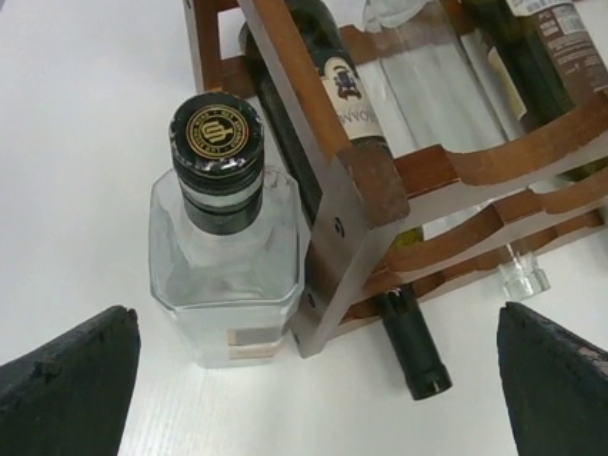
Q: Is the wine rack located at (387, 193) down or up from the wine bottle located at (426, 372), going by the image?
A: up
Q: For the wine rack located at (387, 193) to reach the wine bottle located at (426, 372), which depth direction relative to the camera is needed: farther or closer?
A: farther
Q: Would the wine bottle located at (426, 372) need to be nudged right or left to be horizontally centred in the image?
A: left
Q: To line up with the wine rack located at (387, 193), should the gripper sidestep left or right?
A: right
